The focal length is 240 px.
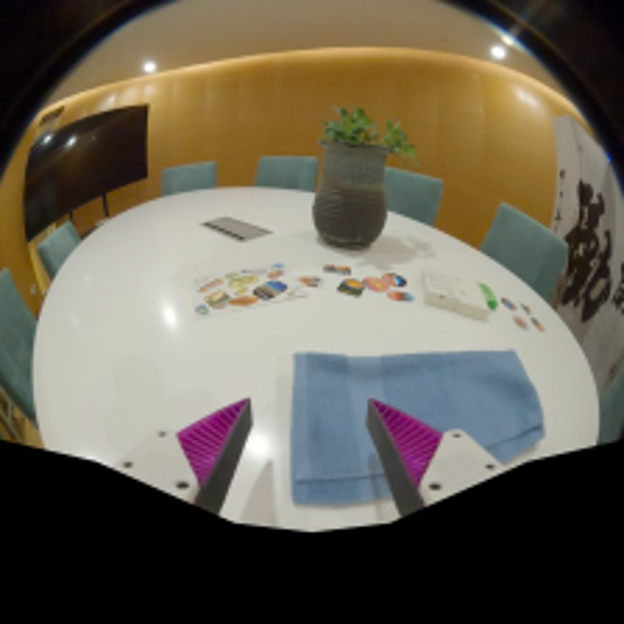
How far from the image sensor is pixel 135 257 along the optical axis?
591 mm

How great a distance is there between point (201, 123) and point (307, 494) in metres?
3.98

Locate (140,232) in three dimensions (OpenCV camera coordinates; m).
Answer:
(-0.724, -0.331, 0.797)

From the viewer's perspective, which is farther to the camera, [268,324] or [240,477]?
[268,324]

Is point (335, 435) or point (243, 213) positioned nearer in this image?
point (335, 435)

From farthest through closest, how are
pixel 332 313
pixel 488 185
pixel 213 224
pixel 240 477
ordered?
pixel 488 185, pixel 213 224, pixel 332 313, pixel 240 477

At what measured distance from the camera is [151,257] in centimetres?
58.5

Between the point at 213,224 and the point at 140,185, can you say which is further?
the point at 140,185

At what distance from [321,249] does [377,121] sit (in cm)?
256.3

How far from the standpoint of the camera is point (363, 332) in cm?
37.6

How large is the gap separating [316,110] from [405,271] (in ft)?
9.78

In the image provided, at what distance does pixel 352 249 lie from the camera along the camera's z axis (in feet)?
2.08

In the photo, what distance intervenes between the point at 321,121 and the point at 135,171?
2.40 m

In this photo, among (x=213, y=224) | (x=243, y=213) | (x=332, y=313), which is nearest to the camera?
(x=332, y=313)

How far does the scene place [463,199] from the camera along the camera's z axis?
1.96 metres

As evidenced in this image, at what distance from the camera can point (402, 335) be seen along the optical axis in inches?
14.77

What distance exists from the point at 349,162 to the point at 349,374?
0.47 metres

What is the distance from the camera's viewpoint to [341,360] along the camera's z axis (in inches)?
11.97

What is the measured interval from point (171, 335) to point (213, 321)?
0.249 ft

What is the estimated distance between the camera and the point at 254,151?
274.7cm

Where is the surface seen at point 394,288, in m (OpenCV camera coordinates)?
(0.171, -0.048, 0.491)

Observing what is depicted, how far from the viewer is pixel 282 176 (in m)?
1.65

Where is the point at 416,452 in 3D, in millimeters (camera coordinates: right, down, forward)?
(50, 67, 94)
